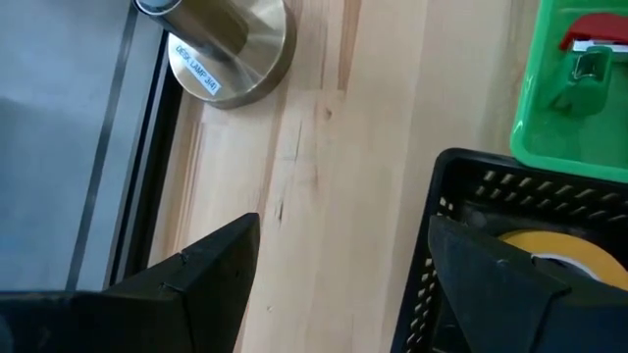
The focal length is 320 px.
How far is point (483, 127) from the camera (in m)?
0.181
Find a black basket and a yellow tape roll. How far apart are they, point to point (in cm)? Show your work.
Black basket: pixel (502, 196), depth ~ 15.8 cm
Yellow tape roll: pixel (565, 248), depth ~ 13.5 cm
Offset across the image ~ 2.5 cm
Depth offset = 15.8 - 13.5 = 2.3 cm
Distance = sqrt(offset across the image**2 + depth offset**2) = sqrt(2.5**2 + 2.3**2) = 3.4 cm
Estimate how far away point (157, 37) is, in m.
0.269
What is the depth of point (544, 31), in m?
0.124
